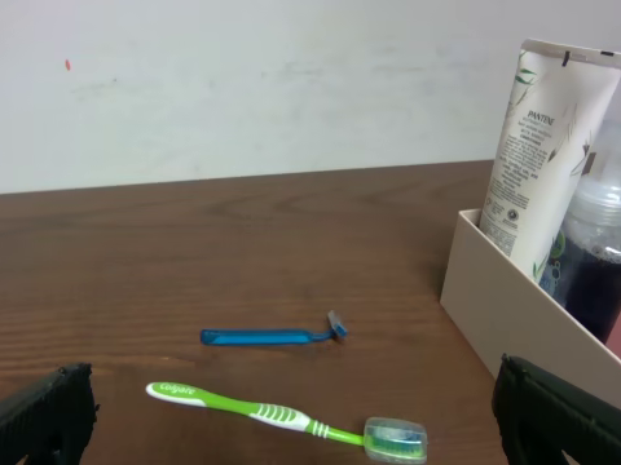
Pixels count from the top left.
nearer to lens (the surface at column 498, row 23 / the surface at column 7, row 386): the surface at column 7, row 386
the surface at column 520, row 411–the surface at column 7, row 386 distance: 35 centimetres
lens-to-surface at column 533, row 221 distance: 28 centimetres
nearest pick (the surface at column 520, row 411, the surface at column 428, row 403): the surface at column 520, row 411
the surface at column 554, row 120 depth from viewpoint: 26 centimetres
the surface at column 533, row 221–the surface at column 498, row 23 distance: 39 centimetres
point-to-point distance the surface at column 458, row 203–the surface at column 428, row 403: 31 centimetres
